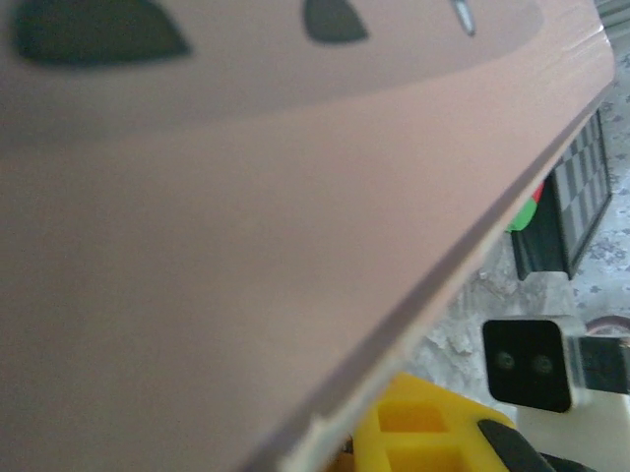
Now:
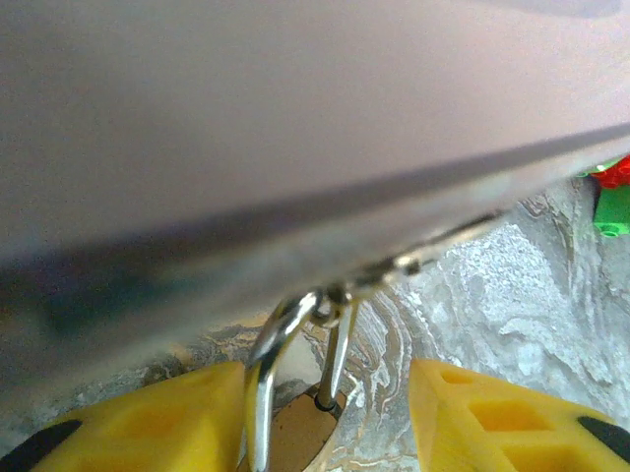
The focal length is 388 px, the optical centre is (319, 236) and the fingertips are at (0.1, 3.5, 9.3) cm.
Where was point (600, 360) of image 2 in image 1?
[464, 335]
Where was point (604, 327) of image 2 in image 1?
[471, 307]
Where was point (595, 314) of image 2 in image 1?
[464, 297]
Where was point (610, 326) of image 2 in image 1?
[476, 306]
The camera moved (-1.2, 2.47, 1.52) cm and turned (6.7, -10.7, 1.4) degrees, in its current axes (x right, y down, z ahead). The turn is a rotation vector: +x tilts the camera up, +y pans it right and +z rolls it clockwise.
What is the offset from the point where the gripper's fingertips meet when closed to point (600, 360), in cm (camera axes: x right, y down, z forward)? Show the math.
Match in image 1: (464, 335)
Lens distortion: small, but the point shifts too little to triangulate reliably
Estimated depth ≈ 22.7 cm
Right of the camera ≈ 16.7 cm
Down from the camera ≈ 7.4 cm
Offset = (right, down, depth) - fingertips = (16.7, 7.4, 22.7) - (0.1, 3.5, 9.3) = (16.6, 3.9, 13.4) cm
Between the fingers? no
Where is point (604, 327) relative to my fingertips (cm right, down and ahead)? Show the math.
Match in image 1: (471, 307)
Lens distortion: small, but the point shifts too little to triangulate reliably
Estimated depth ≈ 23.8 cm
Right of the camera ≈ 17.8 cm
Down from the camera ≈ 5.7 cm
Offset = (right, down, depth) - fingertips = (17.8, 5.7, 23.8) - (0.1, 3.5, 9.3) = (17.7, 2.2, 14.5) cm
Between the fingers? no
